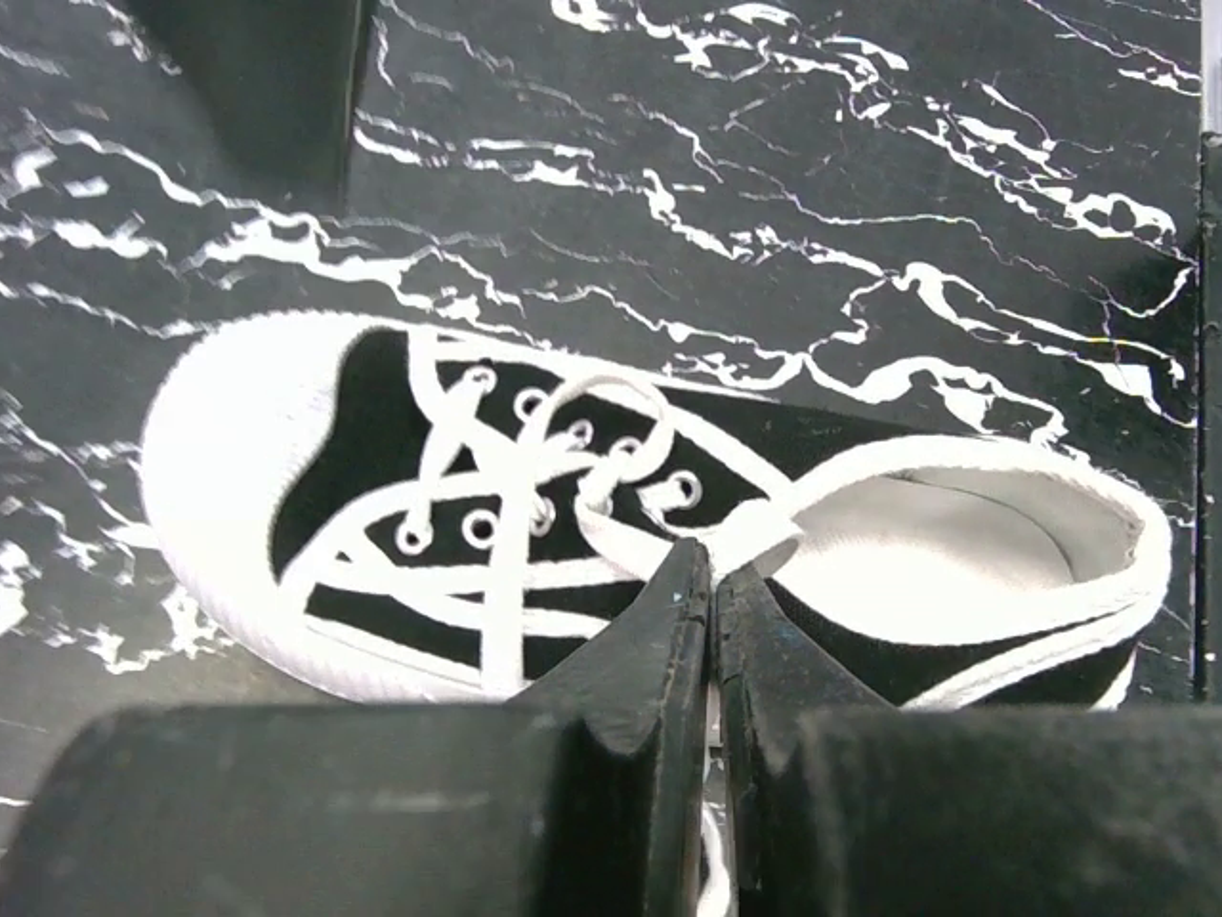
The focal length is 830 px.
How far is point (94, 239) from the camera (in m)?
0.260
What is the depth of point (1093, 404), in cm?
27.6
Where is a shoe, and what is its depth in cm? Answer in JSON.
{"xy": [422, 488], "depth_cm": 18.5}
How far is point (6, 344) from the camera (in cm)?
24.0
